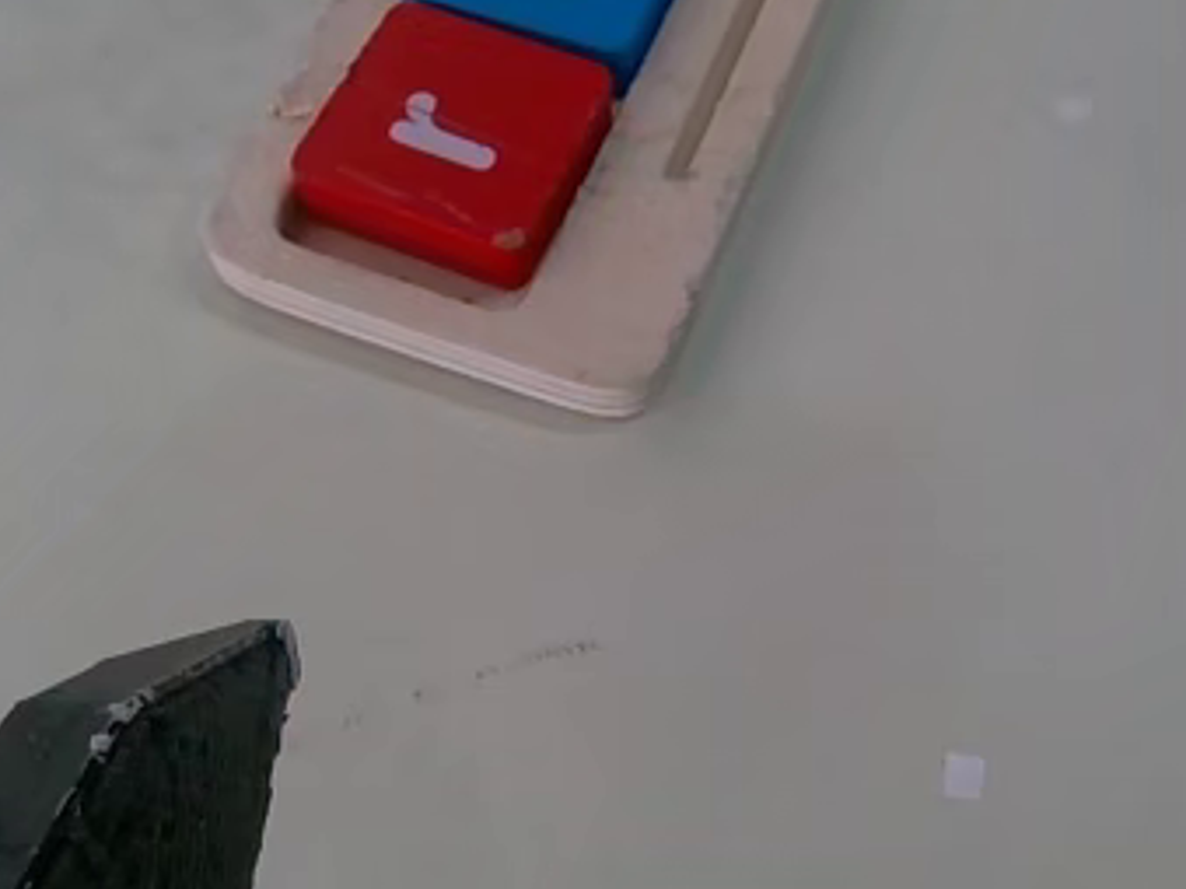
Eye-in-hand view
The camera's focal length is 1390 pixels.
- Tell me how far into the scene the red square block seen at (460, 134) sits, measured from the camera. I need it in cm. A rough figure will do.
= 17
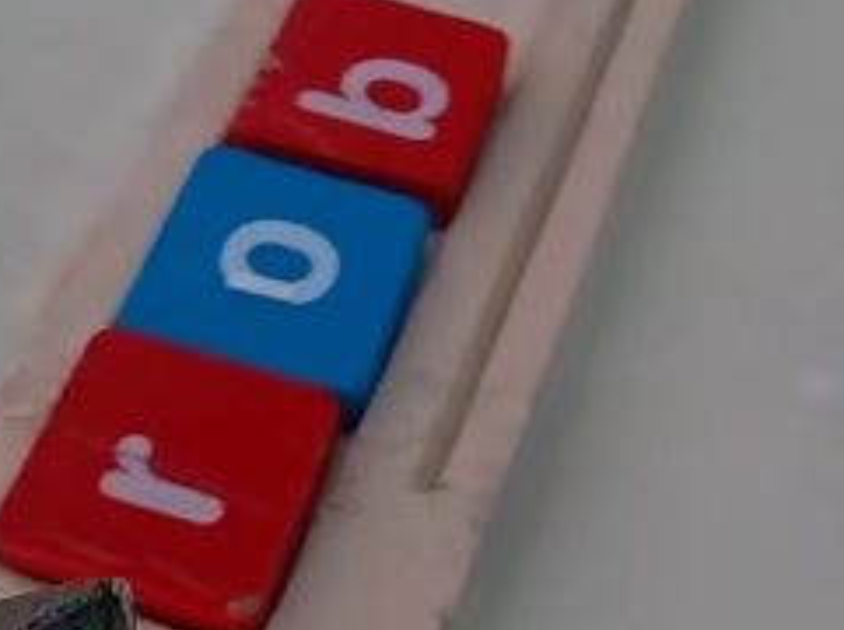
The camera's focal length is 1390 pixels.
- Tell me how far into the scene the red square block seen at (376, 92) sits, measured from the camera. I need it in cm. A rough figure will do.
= 19
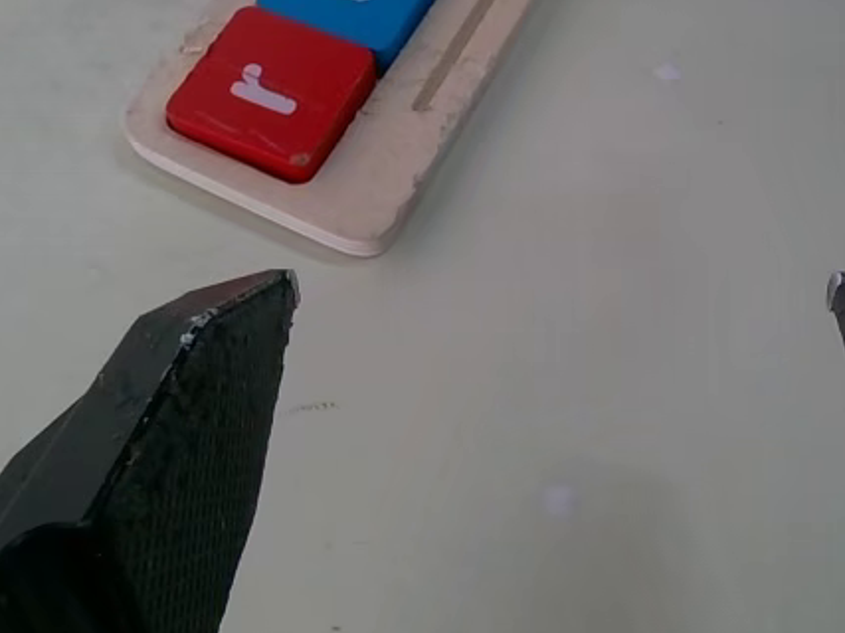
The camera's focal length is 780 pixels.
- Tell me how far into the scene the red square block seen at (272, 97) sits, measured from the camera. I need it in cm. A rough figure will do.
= 15
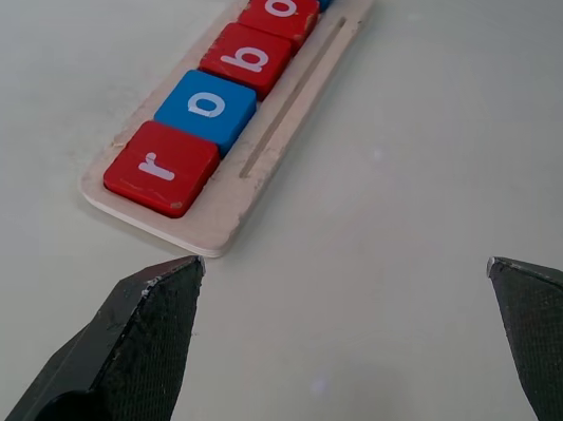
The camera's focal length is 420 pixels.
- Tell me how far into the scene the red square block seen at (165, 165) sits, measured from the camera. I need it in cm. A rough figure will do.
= 15
